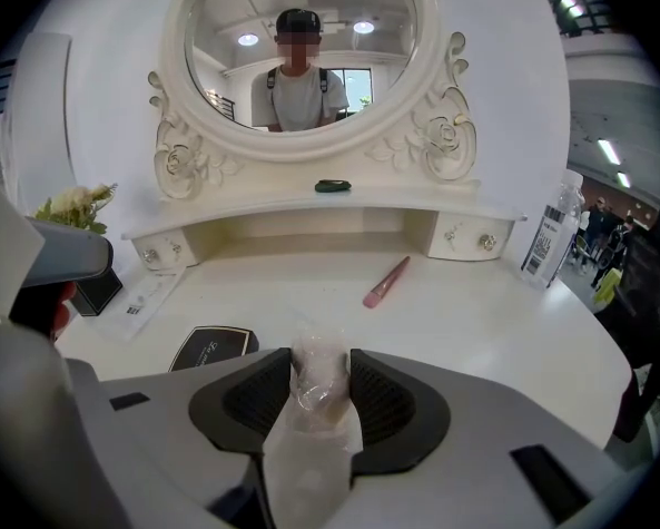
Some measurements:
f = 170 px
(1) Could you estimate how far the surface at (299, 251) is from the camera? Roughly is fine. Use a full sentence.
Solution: Relative to the camera, the surface at (299, 251) sits at a depth of 28cm.
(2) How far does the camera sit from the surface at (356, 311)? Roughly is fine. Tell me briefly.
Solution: From the lens, the surface at (356, 311) is about 17cm away.
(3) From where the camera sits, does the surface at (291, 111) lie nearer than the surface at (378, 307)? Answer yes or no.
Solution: no
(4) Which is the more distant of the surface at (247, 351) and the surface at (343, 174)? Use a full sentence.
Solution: In terms of distance to the camera, between the surface at (247, 351) and the surface at (343, 174) the larger belongs to the surface at (343, 174).
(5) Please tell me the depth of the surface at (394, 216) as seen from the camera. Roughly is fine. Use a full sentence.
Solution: Seen from the camera, the surface at (394, 216) lies at a depth of 31cm.
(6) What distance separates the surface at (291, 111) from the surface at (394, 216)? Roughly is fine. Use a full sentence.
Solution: In the real scene, the surface at (291, 111) and the surface at (394, 216) are separated by 27cm, point to point.
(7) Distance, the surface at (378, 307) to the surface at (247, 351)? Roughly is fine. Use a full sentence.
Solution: The straight-line distance between the surface at (378, 307) and the surface at (247, 351) is 13cm.
